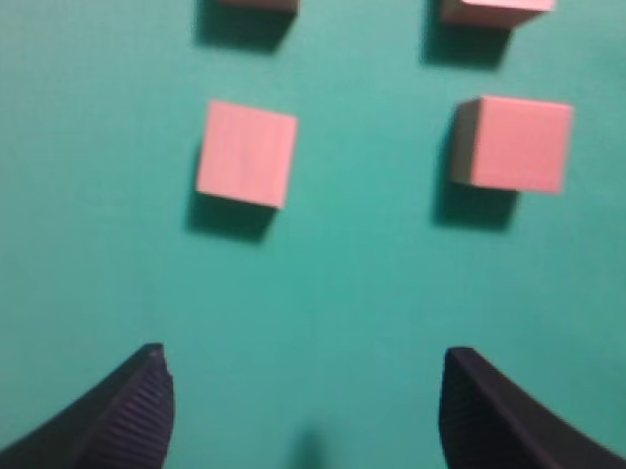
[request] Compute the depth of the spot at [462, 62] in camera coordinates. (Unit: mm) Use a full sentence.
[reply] The distance from the camera to the spot at [462, 62] is 215 mm.
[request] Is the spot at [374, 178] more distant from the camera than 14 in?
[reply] Nope.
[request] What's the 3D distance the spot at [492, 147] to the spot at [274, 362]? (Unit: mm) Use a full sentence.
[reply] Measured in 3D, the distance from the spot at [492, 147] to the spot at [274, 362] is 122 mm.
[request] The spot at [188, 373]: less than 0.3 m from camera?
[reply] Yep.
